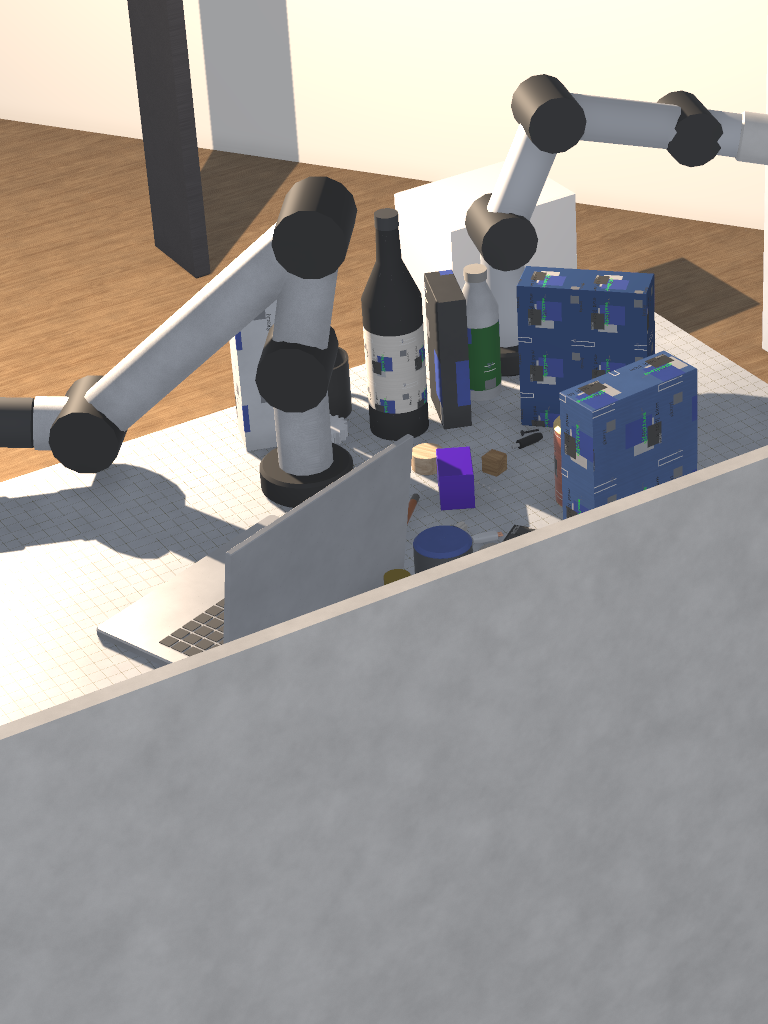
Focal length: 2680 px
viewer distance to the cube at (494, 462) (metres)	3.3
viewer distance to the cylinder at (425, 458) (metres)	3.3
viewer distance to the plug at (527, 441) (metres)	3.4
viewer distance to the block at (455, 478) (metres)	3.2
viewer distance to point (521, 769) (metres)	2.7
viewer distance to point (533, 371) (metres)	3.4
